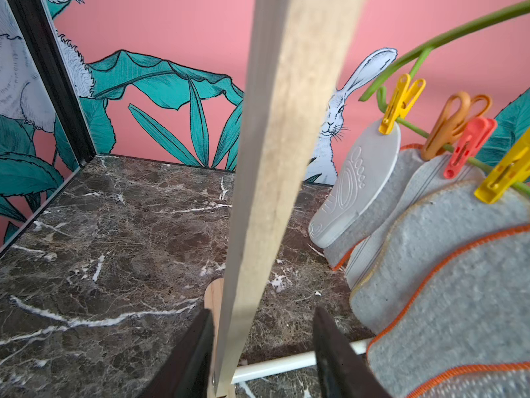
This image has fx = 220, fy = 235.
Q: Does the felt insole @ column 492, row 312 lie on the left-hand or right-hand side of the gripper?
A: Right
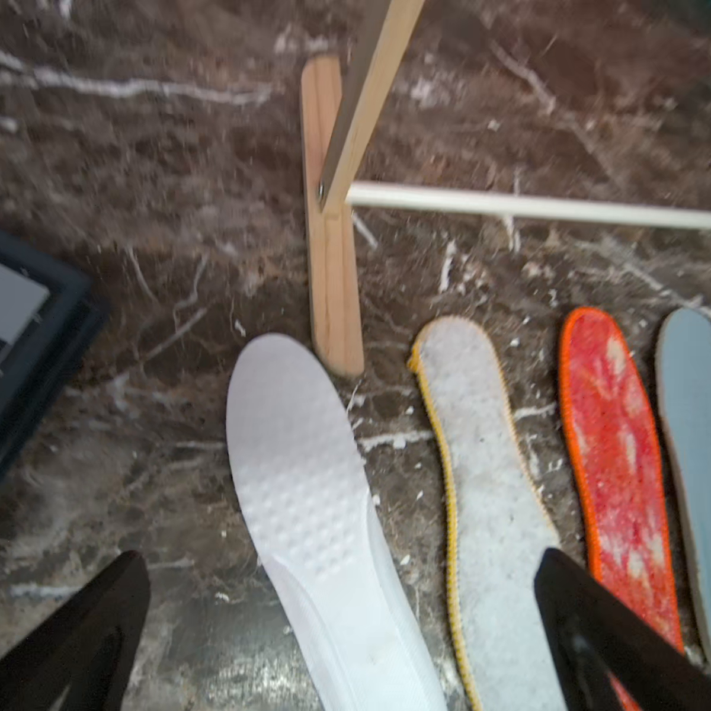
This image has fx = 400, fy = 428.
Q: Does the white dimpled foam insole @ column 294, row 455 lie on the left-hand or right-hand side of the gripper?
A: Left
